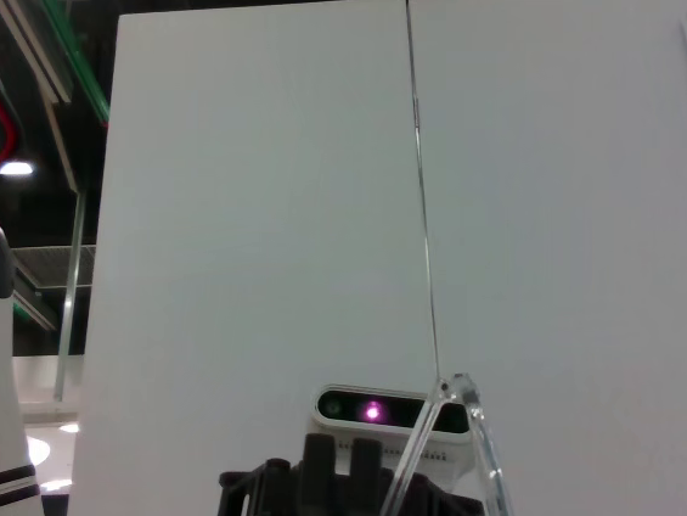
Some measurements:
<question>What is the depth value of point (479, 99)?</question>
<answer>Around 91.0 centimetres.</answer>
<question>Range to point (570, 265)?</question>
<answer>Around 82.8 centimetres.</answer>
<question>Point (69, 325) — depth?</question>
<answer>Around 412.4 centimetres.</answer>
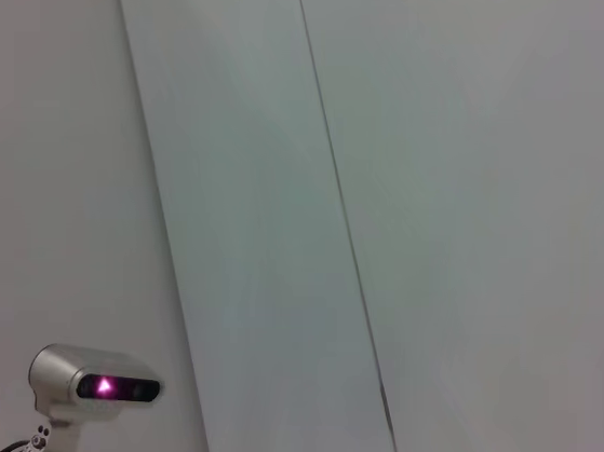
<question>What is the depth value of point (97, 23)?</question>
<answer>Around 99.9 centimetres.</answer>
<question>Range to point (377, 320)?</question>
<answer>Around 70.1 centimetres.</answer>
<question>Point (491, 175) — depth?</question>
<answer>Around 58.1 centimetres.</answer>
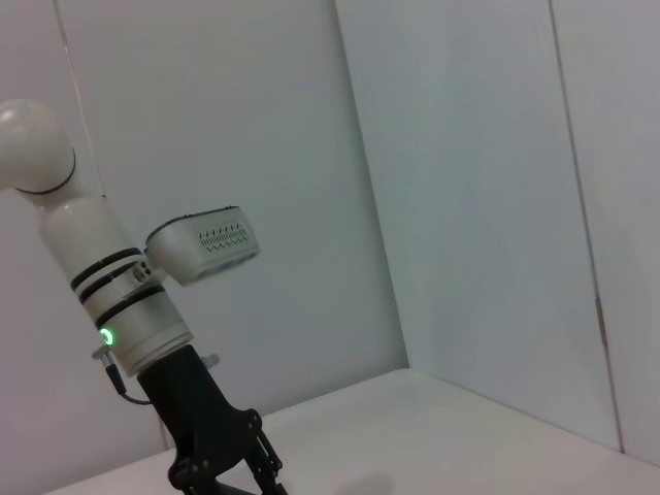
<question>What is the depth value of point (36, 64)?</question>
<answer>Around 74.4 centimetres.</answer>
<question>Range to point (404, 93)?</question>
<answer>Around 80.3 centimetres.</answer>
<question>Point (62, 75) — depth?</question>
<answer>Around 75.7 centimetres.</answer>
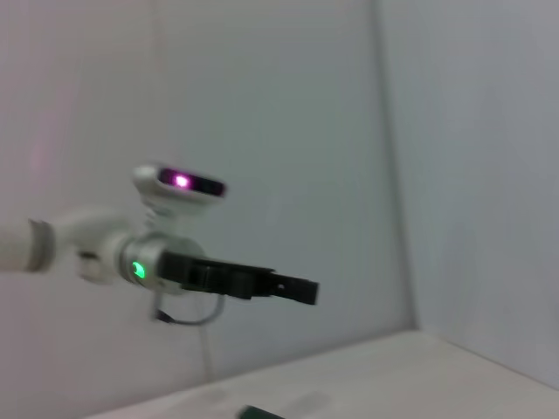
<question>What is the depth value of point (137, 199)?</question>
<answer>Around 79.2 centimetres.</answer>
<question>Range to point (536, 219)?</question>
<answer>Around 65.2 centimetres.</answer>
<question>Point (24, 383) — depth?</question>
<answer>Around 78.8 centimetres.</answer>
